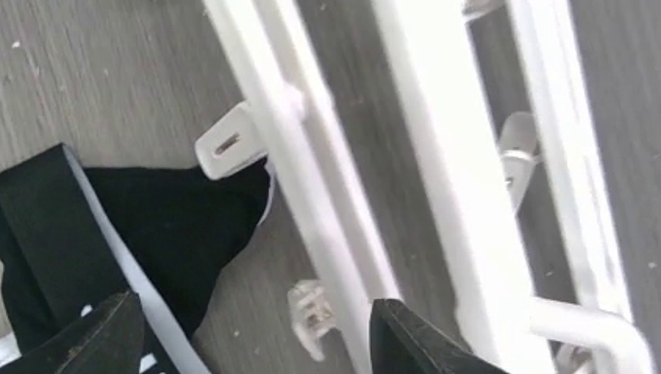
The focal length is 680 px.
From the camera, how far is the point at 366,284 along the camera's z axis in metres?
0.178

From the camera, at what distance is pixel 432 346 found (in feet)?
0.367

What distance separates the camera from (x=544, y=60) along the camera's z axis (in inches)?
9.91

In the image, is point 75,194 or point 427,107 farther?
point 75,194

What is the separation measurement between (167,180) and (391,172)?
101 millimetres

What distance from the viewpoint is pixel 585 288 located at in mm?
276

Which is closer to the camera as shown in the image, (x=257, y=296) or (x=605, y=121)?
(x=257, y=296)

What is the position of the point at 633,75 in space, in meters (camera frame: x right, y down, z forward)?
(0.148, -0.054, 0.351)

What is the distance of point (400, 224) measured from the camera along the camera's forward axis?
0.308 metres

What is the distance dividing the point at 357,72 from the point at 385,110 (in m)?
0.021

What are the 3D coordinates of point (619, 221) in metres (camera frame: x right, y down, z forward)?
(0.140, 0.017, 0.343)

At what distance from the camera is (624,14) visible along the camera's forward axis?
1.156 feet

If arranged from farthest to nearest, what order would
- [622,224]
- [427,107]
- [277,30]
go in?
[622,224] > [427,107] > [277,30]

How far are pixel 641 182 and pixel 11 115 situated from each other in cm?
29.4

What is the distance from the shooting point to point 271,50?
0.159 meters

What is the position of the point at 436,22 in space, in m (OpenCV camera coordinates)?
(0.028, -0.044, 0.189)

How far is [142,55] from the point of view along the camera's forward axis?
0.916 feet

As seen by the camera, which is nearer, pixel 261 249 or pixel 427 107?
pixel 427 107

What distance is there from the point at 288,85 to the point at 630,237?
24.3cm

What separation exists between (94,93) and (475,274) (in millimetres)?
168

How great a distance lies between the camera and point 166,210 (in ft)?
0.868

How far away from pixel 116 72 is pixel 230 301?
10.6 cm

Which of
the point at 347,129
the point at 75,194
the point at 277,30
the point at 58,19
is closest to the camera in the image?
the point at 277,30
